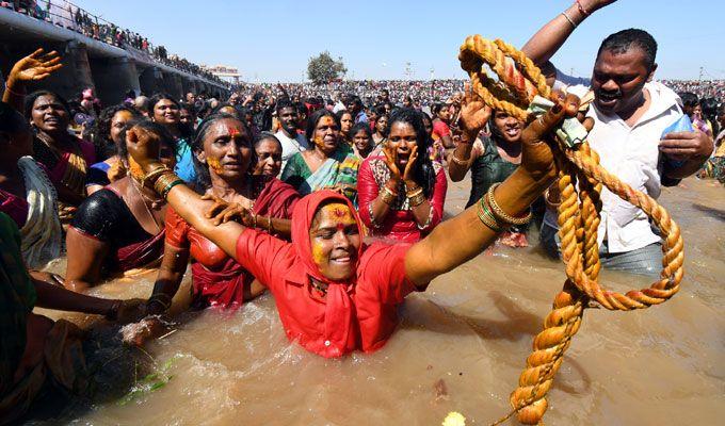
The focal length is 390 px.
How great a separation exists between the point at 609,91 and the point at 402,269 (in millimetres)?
1915

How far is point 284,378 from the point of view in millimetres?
2170

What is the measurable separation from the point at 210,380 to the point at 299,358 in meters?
0.52

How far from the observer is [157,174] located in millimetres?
2180

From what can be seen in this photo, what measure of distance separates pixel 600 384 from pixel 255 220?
2.16 metres

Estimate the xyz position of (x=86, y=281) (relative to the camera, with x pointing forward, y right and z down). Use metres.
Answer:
(2.88, -2.03, 0.51)

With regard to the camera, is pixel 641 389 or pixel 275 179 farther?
pixel 275 179

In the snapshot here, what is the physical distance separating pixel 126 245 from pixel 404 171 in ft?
7.40

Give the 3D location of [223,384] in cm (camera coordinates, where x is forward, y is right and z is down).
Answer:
(218, -77, 96)

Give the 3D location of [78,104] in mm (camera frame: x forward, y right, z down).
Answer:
(8461, -6150, -2342)

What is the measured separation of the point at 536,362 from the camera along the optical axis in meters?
1.14

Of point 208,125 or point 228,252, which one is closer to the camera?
point 228,252

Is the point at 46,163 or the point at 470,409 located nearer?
the point at 470,409

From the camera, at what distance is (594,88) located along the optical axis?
261 cm

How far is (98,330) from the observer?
256 centimetres

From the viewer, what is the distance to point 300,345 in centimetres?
223

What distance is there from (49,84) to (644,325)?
22359 mm

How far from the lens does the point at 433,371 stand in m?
2.16

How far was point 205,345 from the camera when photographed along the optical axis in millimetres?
2570

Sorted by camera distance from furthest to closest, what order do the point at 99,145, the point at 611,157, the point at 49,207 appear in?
the point at 99,145
the point at 49,207
the point at 611,157

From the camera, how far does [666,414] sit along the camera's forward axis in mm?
1874

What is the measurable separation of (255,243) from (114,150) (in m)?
3.71

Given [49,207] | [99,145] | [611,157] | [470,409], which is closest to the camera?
[470,409]
